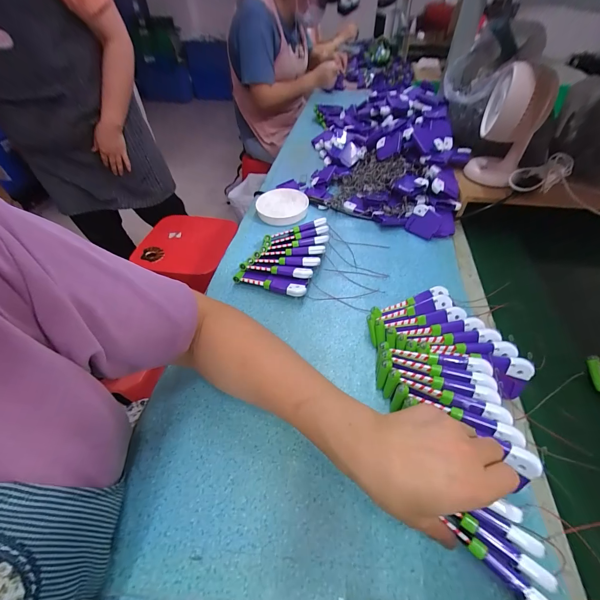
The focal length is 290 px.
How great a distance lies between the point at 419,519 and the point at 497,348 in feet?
0.695

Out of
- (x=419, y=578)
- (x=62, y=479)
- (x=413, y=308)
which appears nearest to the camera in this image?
(x=62, y=479)

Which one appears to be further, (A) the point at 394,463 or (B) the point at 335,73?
(B) the point at 335,73

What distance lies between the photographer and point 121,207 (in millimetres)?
1039

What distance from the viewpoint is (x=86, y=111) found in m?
0.821

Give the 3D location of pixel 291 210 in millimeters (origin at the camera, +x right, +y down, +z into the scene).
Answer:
(-17, -181, 586)

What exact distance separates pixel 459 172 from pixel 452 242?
181 mm

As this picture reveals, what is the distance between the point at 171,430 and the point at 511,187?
687mm

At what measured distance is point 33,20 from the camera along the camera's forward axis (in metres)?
0.635

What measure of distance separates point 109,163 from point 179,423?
98.0 cm

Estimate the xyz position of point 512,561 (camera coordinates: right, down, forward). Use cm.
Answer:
(15.5, 19.2, 21.2)

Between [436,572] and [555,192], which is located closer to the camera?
[436,572]

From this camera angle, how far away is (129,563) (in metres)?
0.255

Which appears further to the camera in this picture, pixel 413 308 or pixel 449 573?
pixel 413 308

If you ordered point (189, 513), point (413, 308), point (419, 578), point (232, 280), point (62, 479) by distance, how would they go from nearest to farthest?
point (62, 479) → point (419, 578) → point (189, 513) → point (413, 308) → point (232, 280)

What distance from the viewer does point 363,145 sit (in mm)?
712

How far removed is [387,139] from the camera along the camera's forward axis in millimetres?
629

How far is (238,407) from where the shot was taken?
0.346m

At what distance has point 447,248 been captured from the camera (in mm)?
528

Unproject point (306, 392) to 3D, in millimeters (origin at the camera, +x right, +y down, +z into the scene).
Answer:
(6, 79, 247)

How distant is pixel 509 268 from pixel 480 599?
0.607m

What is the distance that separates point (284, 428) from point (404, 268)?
1.076 ft

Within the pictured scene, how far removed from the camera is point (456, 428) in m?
0.228
